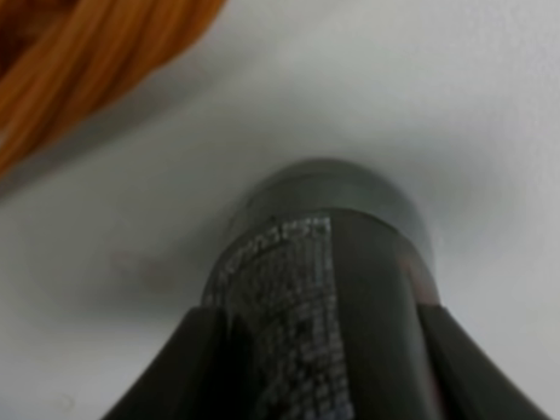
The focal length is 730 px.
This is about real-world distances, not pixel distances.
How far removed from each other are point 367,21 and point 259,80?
25 mm

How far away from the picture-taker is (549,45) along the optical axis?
0.139 m

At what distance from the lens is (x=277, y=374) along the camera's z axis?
8.8 centimetres

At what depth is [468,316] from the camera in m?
0.167

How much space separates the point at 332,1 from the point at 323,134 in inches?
1.09

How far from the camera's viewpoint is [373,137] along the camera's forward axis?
0.501ft

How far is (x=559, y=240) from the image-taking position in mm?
156

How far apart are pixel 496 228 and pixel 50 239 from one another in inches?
4.07

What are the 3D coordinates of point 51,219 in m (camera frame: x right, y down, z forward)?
(-0.054, 0.002, 0.174)

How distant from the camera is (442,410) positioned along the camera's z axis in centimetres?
8.5

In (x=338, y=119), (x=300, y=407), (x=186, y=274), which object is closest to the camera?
(x=300, y=407)

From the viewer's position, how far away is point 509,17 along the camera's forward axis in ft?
0.454

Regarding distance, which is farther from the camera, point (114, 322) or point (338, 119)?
point (114, 322)

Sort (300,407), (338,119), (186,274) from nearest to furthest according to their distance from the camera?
(300,407)
(338,119)
(186,274)

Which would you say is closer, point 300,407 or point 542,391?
point 300,407

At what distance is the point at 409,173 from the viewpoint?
6.09 inches

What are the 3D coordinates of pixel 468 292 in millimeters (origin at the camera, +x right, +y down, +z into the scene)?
(42, 18, 164)

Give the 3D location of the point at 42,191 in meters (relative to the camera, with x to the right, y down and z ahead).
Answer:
(-0.055, -0.004, 0.171)

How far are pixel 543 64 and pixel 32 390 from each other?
150 millimetres

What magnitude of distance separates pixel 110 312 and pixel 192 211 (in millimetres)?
37

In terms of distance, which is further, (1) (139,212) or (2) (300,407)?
(1) (139,212)

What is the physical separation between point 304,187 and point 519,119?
0.046 meters

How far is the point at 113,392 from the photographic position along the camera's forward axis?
193 millimetres
